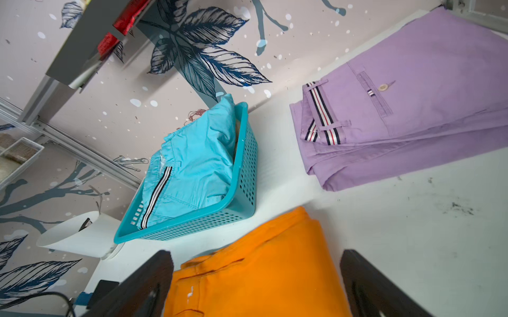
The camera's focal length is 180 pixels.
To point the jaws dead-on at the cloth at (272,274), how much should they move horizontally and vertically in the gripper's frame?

right by 0.023 metres / down by 0.143 metres

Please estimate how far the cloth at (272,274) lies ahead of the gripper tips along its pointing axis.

about 0.081 metres

